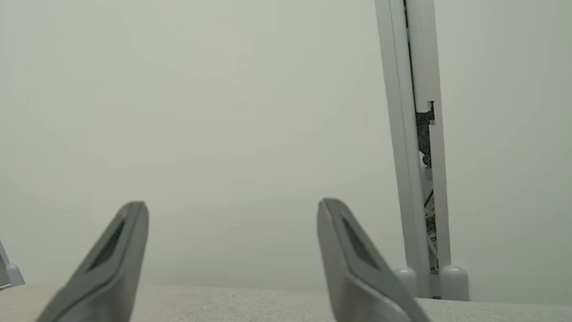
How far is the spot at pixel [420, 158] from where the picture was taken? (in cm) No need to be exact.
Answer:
65 cm.
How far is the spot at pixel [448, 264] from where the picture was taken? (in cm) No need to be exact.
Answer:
69 cm.
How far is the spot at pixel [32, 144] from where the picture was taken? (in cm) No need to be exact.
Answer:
82 cm.
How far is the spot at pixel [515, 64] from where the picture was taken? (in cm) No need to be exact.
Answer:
57 cm.
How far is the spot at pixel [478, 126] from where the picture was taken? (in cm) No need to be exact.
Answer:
61 cm.
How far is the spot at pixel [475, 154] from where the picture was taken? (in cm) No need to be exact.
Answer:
62 cm.
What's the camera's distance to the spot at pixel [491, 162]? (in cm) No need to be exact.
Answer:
62 cm.
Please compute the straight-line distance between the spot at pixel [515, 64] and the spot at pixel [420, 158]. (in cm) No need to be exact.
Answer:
17 cm.
